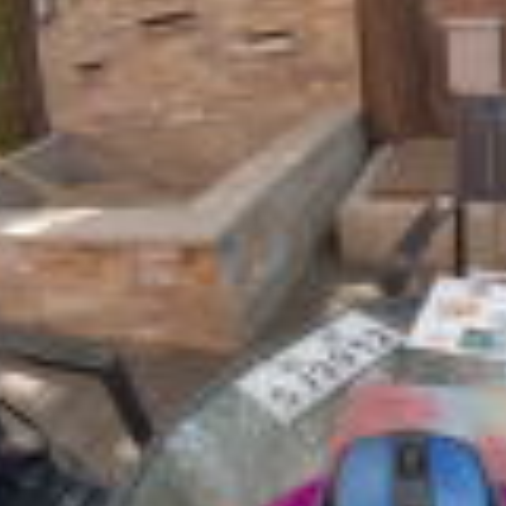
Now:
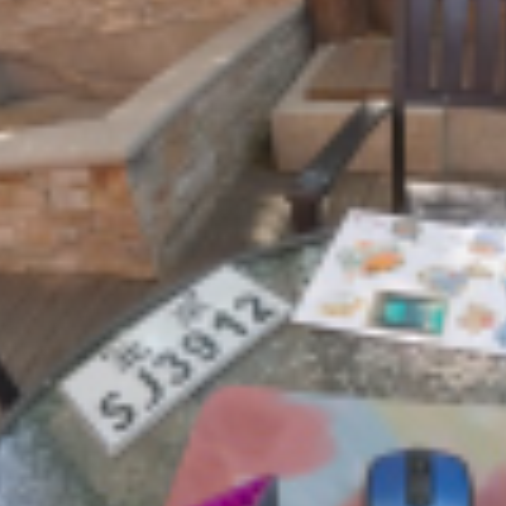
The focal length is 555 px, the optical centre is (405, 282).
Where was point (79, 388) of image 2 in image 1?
[252, 385]
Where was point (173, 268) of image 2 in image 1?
[250, 343]
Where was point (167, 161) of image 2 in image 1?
[248, 247]
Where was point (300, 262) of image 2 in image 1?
[400, 313]
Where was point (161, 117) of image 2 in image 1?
[243, 207]
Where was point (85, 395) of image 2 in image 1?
[258, 388]
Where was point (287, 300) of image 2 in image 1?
[401, 333]
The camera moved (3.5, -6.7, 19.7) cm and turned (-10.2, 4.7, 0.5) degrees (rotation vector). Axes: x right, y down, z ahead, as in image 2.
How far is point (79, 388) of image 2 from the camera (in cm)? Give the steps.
Match in image 1: (252, 385)
Lens distortion: too large to triangulate
Depth by eye ≈ 34.6 cm
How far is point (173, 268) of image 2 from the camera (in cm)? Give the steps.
Match in image 1: (250, 343)
Lens distortion: too large to triangulate
Depth by eye ≈ 167.9 cm
